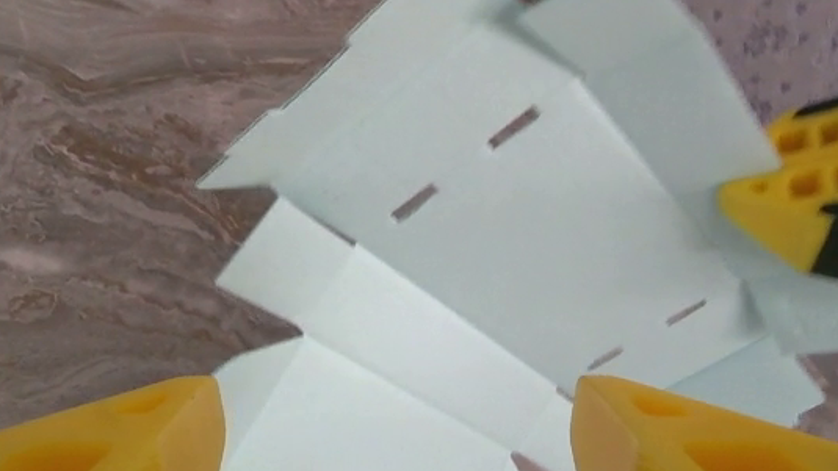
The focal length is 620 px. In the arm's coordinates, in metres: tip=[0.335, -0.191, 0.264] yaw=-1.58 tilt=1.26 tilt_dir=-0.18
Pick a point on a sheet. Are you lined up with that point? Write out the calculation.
Sheet: at (506, 196)
Where the gripper would land, going straight down: below the image
Error right in the image ≈ 0.072 m
Error up in the image ≈ 0.114 m
Image right, in the arm's axes = (cos(yaw), sin(yaw)) = (cos(-1.58), sin(-1.58)) = (-0.009, -1.000)
Image up, in the arm's axes = (-sin(yaw), cos(yaw)) = (1.000, -0.009)
Move = error right × image right + error up × image up = 0.072 × (-0.009, -1.000) + 0.114 × (1.000, -0.009) = (0.113, -0.073) m
Goal = tip + move = (0.335, -0.191) + (0.113, -0.073) = (0.448, -0.264) m
Distance to move = √(0.113² + (-0.073)²) = 0.135 m
Lined up (within 0.02 m)? 0.135 ≥ 0.02, so no
